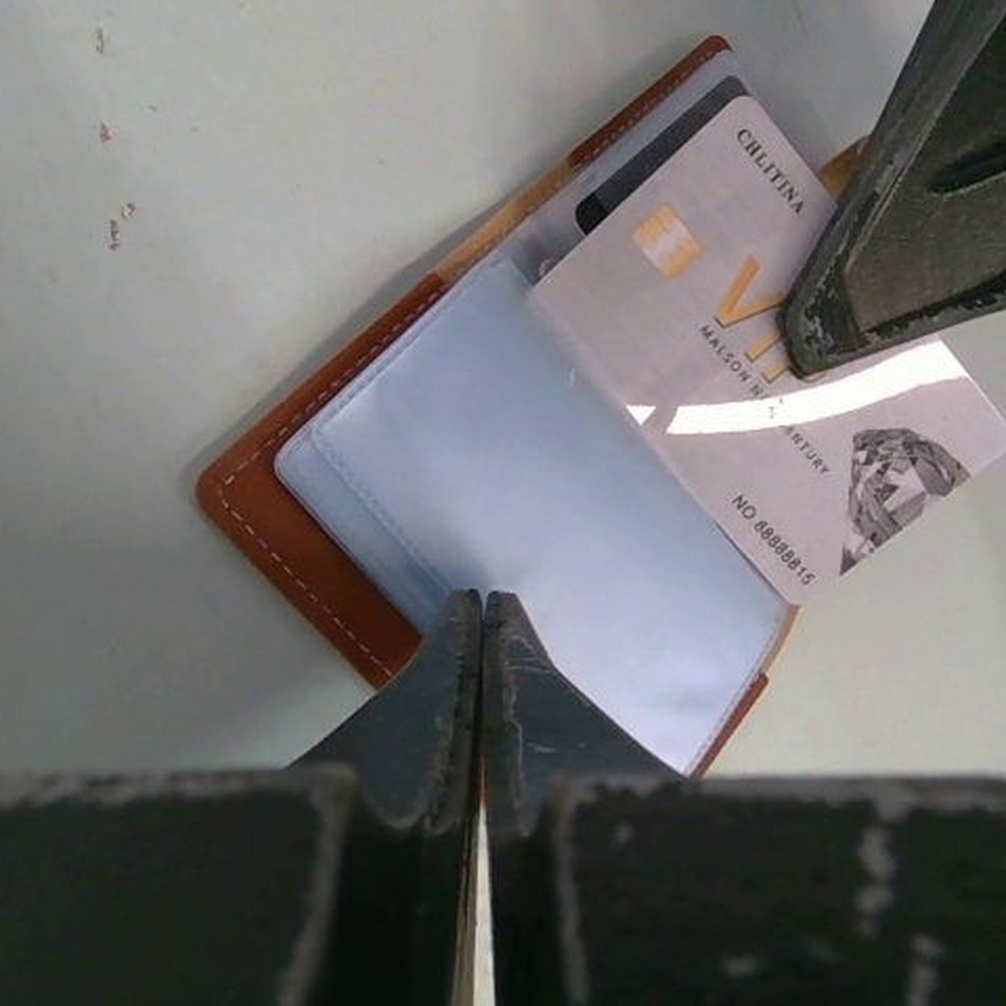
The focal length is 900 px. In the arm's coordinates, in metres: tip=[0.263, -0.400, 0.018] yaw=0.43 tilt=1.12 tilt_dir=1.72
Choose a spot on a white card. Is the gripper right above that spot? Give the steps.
White card: pixel (818, 460)
Going straight down, the gripper lands at: (452, 616)
Offset right in the picture ≈ 0.067 m
Offset up in the picture ≈ 0.030 m
Picture right, in the arm's axes = (cos(yaw), sin(yaw)) = (cos(0.43), sin(0.43)) = (0.909, 0.417)
Picture up, in the arm's axes = (-sin(yaw), cos(yaw)) = (-0.417, 0.909)
Move = offset right × picture right + offset up × picture up = 0.067 × (0.909, 0.417) + 0.030 × (-0.417, 0.909) = (0.048, 0.055) m
Goal = tip + move = (0.263, -0.400) + (0.048, 0.055) = (0.311, -0.345) m
Distance to move = √(0.048² + 0.055²) = 0.073 m
Lined up (within 0.02 m)? 0.073 ≥ 0.02, so no
